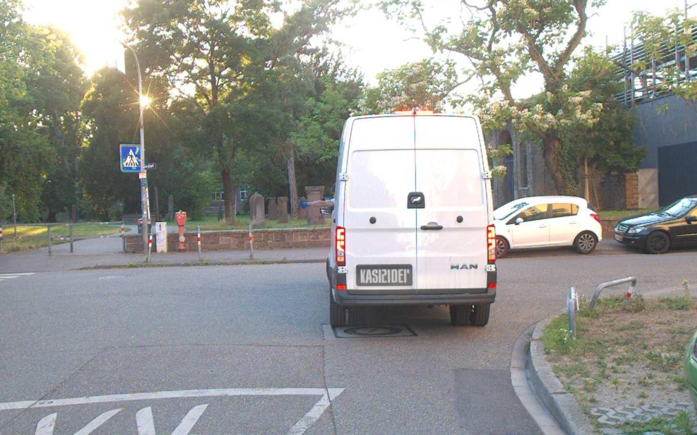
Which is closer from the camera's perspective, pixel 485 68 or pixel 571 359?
pixel 571 359

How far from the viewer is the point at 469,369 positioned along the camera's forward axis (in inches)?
302

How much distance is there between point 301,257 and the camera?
22.8 metres

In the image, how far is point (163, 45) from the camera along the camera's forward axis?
132ft

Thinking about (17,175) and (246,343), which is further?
(17,175)

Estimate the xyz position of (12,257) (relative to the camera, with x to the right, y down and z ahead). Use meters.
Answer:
(-11.04, 1.25, 25.52)

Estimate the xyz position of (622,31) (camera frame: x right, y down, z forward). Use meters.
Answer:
(8.74, -5.66, 25.20)

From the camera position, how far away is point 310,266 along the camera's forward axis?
19.5 meters

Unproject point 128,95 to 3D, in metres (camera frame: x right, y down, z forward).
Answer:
(-11.35, -6.04, 40.20)

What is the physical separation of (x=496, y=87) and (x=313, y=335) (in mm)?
15479

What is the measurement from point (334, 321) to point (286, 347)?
4.77 feet

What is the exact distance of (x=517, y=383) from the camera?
7044 mm

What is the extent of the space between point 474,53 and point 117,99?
22649 millimetres

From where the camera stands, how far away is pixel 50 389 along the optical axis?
6.90 m

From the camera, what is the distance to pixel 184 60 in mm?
41017

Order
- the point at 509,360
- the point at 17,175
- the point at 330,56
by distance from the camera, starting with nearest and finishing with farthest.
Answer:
the point at 509,360
the point at 17,175
the point at 330,56

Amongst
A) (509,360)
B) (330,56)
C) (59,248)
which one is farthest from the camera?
(330,56)

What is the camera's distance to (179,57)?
1617 inches

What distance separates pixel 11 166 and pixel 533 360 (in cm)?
3284

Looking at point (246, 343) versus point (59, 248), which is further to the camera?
point (59, 248)

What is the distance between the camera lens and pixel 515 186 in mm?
43021

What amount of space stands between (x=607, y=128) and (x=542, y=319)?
25.1 m

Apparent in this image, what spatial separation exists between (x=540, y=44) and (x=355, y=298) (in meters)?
19.4
